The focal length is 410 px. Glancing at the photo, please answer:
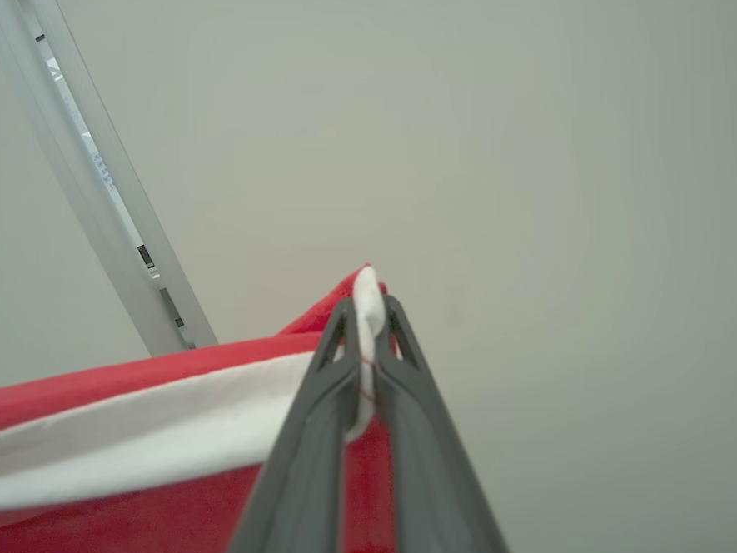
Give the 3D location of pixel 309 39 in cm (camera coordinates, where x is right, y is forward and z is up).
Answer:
(-5.9, 40.8, 23.7)

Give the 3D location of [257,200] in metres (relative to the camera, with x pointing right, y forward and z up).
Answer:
(-0.119, 0.440, 0.082)

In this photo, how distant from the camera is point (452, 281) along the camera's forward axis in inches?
17.52

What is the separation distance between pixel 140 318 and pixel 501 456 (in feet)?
1.485

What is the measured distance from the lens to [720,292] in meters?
0.440

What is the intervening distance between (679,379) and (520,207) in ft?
0.866

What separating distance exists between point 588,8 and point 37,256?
64.8 centimetres

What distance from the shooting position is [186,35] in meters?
0.413

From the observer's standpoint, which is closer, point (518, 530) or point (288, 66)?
point (288, 66)

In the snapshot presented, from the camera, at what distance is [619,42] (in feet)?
1.302

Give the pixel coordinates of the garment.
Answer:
(71,411)

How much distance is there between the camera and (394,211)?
1.425 feet

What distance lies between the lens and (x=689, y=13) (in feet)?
1.280

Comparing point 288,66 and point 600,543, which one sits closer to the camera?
point 288,66

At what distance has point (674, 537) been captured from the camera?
0.499 metres

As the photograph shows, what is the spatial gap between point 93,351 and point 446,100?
0.493m

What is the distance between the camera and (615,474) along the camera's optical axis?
485 mm

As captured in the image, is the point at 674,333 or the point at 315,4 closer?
the point at 315,4
